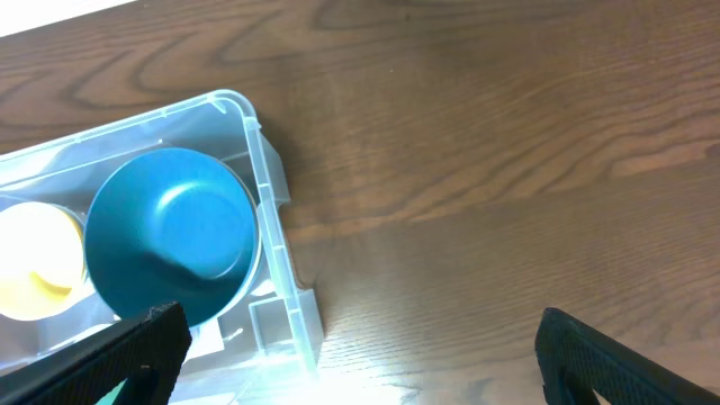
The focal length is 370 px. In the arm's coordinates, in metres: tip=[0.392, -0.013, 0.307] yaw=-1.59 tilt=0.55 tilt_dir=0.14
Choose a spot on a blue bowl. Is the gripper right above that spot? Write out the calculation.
Blue bowl: pixel (173, 232)
Going straight down, the gripper lands at: (385, 264)
Offset right in the picture ≈ -0.228 m
Offset up in the picture ≈ 0.034 m
Picture right, in the arm's axes = (cos(yaw), sin(yaw)) = (cos(-1.59), sin(-1.59)) = (-0.019, -1.000)
Picture up, in the arm's axes = (-sin(yaw), cos(yaw)) = (1.000, -0.019)
Move = offset right × picture right + offset up × picture up = -0.228 × (-0.019, -1.000) + 0.034 × (1.000, -0.019) = (0.038, 0.227) m
Goal = tip + move = (0.392, -0.013) + (0.038, 0.227) = (0.430, 0.214) m
Distance to move = √(0.038² + 0.227²) = 0.230 m
Lined up (within 0.02 m)? 0.230 ≥ 0.02, so no
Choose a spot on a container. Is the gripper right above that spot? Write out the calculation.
Container: pixel (251, 361)
Going straight down, the gripper lands at: (385, 264)
Offset right in the picture ≈ -0.151 m
Offset up in the picture ≈ -0.111 m
Picture right, in the arm's axes = (cos(yaw), sin(yaw)) = (cos(-1.59), sin(-1.59)) = (-0.019, -1.000)
Picture up, in the arm's axes = (-sin(yaw), cos(yaw)) = (1.000, -0.019)
Move = offset right × picture right + offset up × picture up = -0.151 × (-0.019, -1.000) + (-0.111) × (1.000, -0.019) = (-0.108, 0.153) m
Goal = tip + move = (0.392, -0.013) + (-0.108, 0.153) = (0.284, 0.140) m
Distance to move = √((-0.108)² + 0.153²) = 0.187 m
Lined up (within 0.02 m)? 0.187 ≥ 0.02, so no
